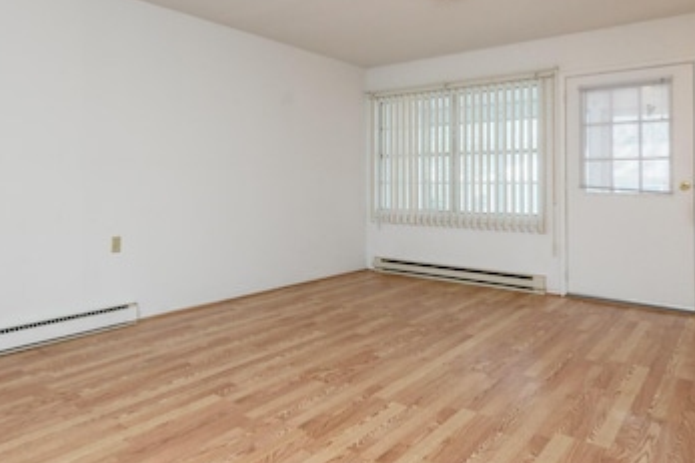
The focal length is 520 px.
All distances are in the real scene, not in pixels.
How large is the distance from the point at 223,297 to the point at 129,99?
2.01 meters

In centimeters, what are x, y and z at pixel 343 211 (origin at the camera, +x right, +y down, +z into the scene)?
(-10, -26, 634)

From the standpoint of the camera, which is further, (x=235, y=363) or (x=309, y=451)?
(x=235, y=363)

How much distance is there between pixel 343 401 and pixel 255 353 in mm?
876

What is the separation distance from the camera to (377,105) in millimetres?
6577

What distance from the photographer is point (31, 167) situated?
326cm

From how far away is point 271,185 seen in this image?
5.31 metres

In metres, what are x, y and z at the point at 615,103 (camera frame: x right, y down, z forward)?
(2.43, -1.23, 5.26)

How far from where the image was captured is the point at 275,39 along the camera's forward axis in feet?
16.9

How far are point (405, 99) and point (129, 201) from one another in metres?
3.66

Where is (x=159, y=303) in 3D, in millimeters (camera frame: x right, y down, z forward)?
(-1590, 594, 4245)

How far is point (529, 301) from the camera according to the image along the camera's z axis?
5341 millimetres

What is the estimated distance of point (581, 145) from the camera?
5433 millimetres

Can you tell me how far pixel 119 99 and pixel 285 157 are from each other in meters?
2.03

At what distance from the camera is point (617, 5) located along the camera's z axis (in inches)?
177

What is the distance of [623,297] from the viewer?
5354mm

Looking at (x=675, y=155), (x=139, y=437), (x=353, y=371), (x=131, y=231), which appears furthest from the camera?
(x=675, y=155)

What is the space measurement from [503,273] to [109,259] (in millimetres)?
3954

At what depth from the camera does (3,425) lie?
7.57ft

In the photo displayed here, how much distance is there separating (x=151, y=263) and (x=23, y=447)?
2.13 metres

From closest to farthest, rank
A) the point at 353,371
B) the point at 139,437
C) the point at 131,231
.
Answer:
the point at 139,437
the point at 353,371
the point at 131,231

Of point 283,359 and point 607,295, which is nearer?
point 283,359
